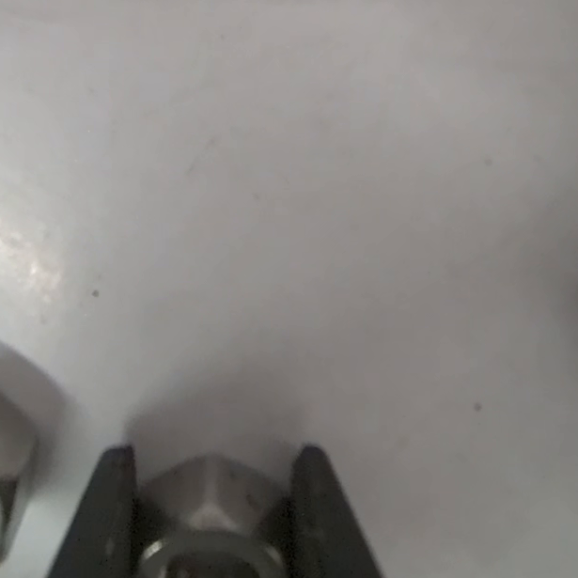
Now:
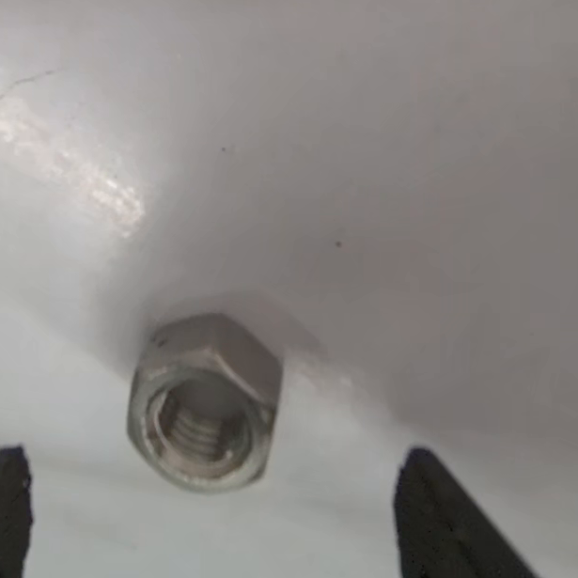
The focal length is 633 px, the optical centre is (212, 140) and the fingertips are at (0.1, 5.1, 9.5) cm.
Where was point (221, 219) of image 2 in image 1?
out of view
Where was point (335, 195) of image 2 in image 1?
[91, 238]
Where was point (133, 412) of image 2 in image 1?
out of view
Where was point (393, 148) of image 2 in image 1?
[150, 190]
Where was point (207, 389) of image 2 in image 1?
out of view
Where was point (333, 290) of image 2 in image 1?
[92, 343]
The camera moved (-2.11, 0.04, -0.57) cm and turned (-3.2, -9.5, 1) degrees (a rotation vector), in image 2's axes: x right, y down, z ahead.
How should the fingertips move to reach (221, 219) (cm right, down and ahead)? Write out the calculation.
In image 1: out of view, so can't triangulate
Estimated depth ≈ 10.3 cm
Right of the camera = (x - centre x) · depth / focal length = (221 - 212) · 10.3 / 633 = 0.1 cm
Down from the camera = (y - centre y) · depth / focal length = (219 - 140) · 10.3 / 633 = 1.3 cm
From the fingertips = (right, down, depth) - fingertips = (0.1, 1.3, 10.3) - (0.1, 5.1, 9.5) = (0.0, -3.8, 0.8) cm
Would closing now pinch that exact spot? no
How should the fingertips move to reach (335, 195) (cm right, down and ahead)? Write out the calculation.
In image 1: (91, 238)
Lens distortion: small
Without the rotation = (91, 238) rotated by (3.2, 9.5, -1) degrees = (199, 202)
Parallax in x = 199 - 335 = -136 px
Pixels from centre = 199 - 212 = -13 px
Depth = (focal length · move right - pixels from centre · move ahead) / parallax = (633 · (-2.11) - (-13) · (-0.57)) / (-136) = (-1335.63 - 7.41) / (-136) = -1343.04 / (-136) = 9.9 cm
Right of the camera = (x - centre x) · depth / focal length = (335 - 212) · 9.9 / 633 = 1.9 cm
Down from the camera = (y - centre y) · depth / focal length = (195 - 140) · 9.9 / 633 = 0.9 cm
From the fingertips = (right, down, depth) - fingertips = (1.9, 0.9, 9.9) - (0.1, 5.1, 9.5) = (1.8, -4.2, 0.4) cm
Would closing now pinch that exact spot? no
